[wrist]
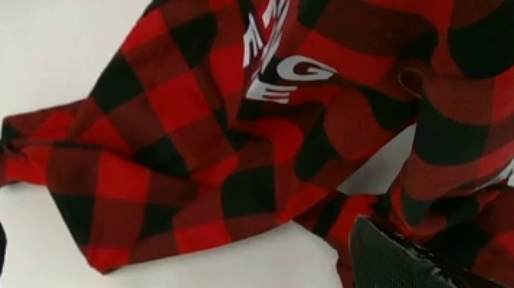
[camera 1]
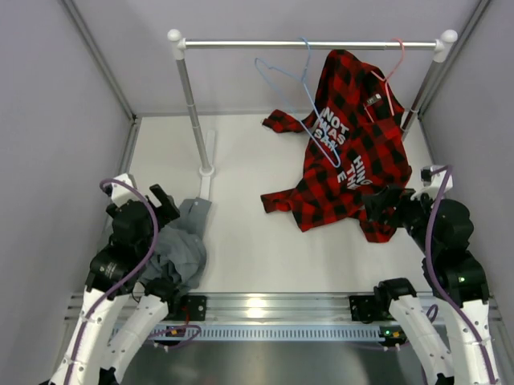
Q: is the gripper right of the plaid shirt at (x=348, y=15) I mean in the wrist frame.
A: no
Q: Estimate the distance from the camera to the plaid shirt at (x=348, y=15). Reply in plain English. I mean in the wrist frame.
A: 21.0 cm from the camera.
